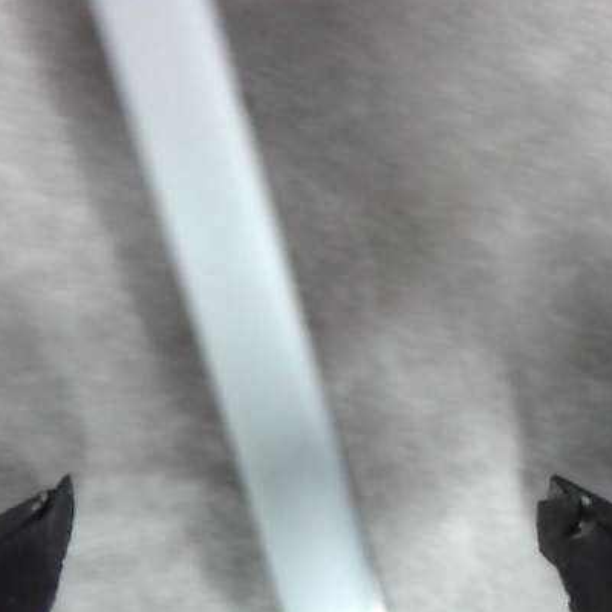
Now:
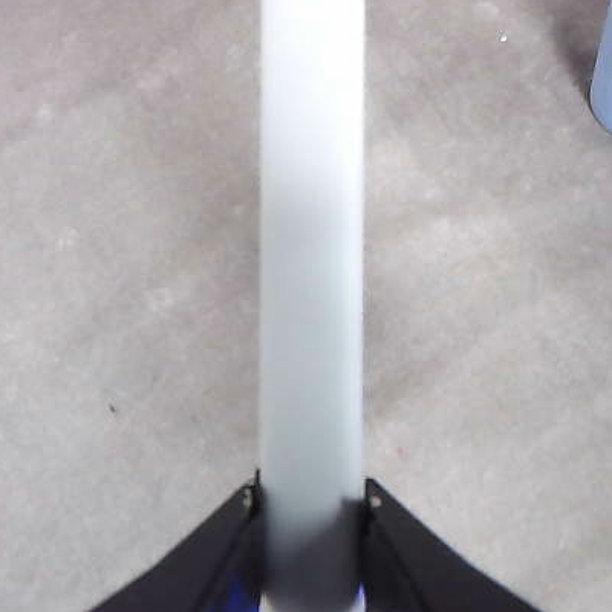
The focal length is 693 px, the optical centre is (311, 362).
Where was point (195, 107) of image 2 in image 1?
out of view
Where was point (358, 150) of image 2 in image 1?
moved
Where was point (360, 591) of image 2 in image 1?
on the gripper
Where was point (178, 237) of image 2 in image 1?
out of view
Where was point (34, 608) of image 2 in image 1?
out of view
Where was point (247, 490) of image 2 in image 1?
on the gripper
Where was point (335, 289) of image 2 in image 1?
moved
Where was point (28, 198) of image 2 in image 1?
out of view
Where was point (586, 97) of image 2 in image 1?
out of view
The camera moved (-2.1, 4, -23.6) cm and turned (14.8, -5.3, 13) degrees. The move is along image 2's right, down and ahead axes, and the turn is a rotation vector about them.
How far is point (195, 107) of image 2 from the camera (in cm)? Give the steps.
Same point in image 1: out of view, so can't triangulate
Estimated depth: about 42.9 cm
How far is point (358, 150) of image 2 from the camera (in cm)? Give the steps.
Same point in image 1: it moved, so can't triangulate
Estimated depth: about 11.3 cm
